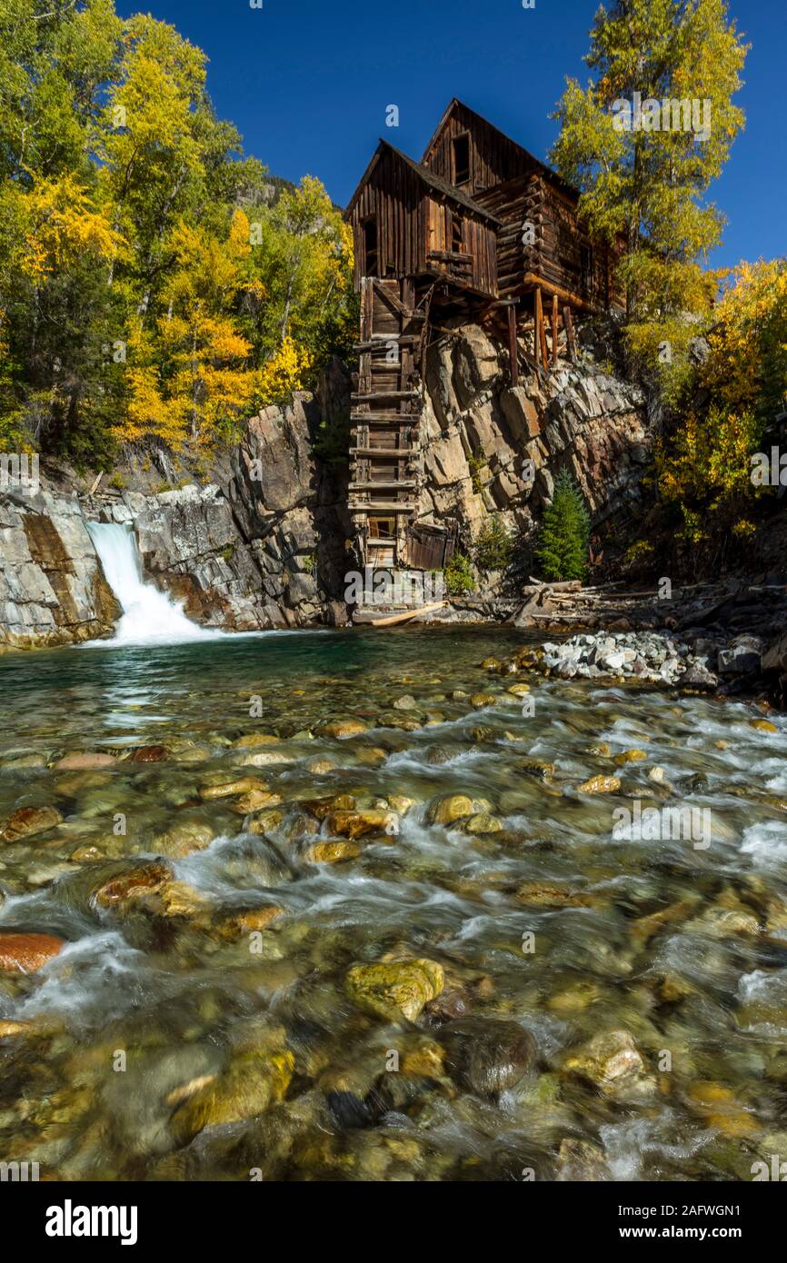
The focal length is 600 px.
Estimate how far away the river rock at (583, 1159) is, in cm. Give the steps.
Edge pixels: (556, 1159), (606, 1159)
True span ≈ 23.2 cm
Span in the image = 606 - 556 = 50 px
Depth = focal length · true span / span in the image = 600 · 23.2 / 50 = 278.4 cm
